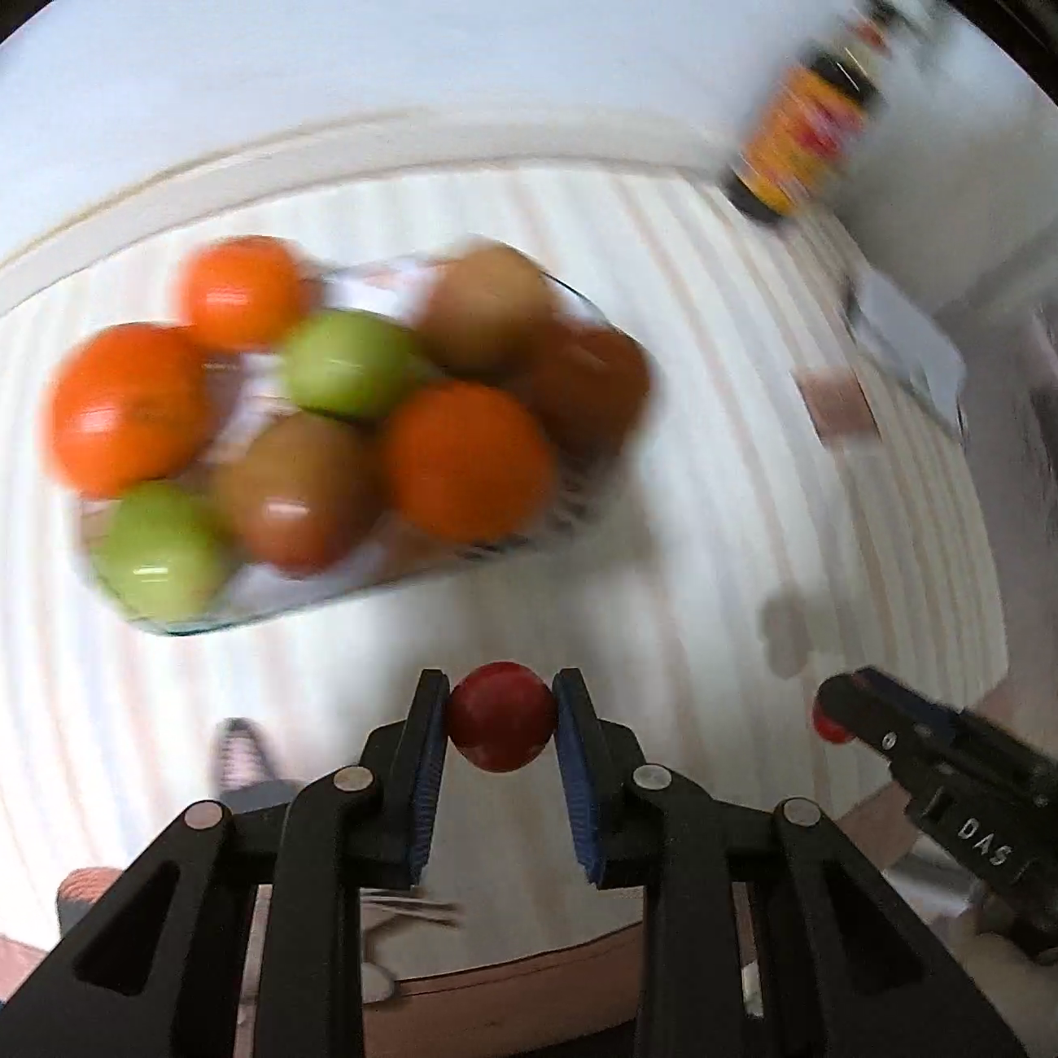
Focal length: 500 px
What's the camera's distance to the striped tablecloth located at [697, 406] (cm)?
26.6
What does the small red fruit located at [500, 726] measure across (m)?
0.026
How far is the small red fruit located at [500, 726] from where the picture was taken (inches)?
4.2
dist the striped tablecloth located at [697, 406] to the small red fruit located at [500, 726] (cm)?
23.3
